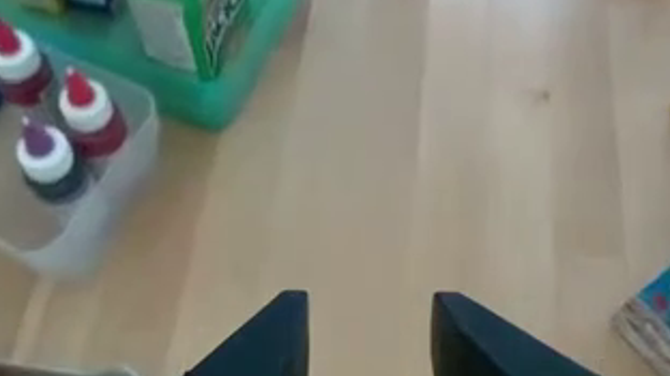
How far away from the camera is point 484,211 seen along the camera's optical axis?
474 mm

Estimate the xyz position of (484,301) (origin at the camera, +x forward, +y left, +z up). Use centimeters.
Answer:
(44.3, -9.4, -7.2)

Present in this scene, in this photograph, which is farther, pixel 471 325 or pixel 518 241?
pixel 518 241

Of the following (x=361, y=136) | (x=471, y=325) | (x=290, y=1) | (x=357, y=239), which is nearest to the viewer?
(x=471, y=325)

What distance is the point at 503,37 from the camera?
54.9 cm

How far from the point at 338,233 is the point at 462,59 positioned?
0.18 m

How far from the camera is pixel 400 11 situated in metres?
0.56

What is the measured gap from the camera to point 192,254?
1.473 ft

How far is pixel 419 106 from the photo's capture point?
51.3 centimetres

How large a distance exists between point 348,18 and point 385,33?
32mm

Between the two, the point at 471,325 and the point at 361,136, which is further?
the point at 361,136

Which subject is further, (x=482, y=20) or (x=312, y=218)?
(x=482, y=20)

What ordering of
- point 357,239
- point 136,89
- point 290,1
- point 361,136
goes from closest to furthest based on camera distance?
point 136,89 → point 357,239 → point 361,136 → point 290,1

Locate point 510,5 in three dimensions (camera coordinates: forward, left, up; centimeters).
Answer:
(56.5, -13.9, 14.6)

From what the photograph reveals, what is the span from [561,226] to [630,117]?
0.363ft

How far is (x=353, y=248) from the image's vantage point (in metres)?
0.46

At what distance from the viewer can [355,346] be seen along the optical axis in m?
0.42

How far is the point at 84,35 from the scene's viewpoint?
1.728 feet

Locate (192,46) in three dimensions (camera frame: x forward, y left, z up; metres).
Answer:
(0.414, 0.086, 0.085)

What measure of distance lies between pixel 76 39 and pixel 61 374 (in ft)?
0.86

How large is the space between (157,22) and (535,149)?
0.27 metres

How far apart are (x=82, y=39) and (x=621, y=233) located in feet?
1.34

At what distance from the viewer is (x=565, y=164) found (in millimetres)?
495
